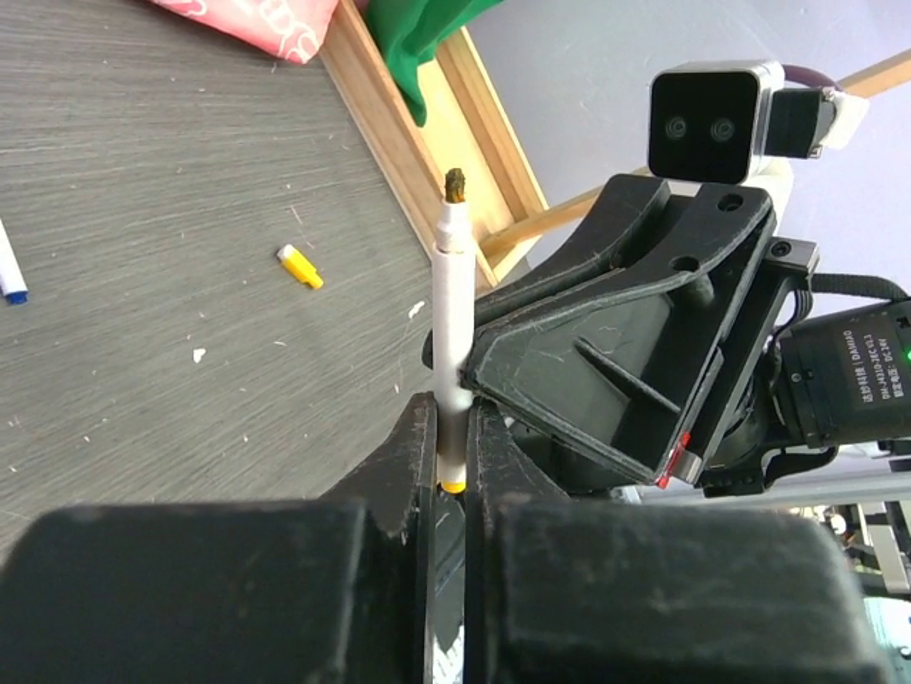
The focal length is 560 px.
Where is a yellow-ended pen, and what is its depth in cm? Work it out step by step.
Location: (289, 255)
Edges: (282, 249), (319, 286)
Size in pixels = √((319 - 282)² + (286 - 249)²) = 52 px
Physical size ≈ 4.0 cm
Depth = focal length × physical size / size in pixels = 560 × 4.0 / 52 = 43.1 cm
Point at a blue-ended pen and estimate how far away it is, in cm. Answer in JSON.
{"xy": [14, 288], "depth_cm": 28.0}
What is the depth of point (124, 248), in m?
0.34
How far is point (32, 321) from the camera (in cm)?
28.9
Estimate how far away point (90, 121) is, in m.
0.34
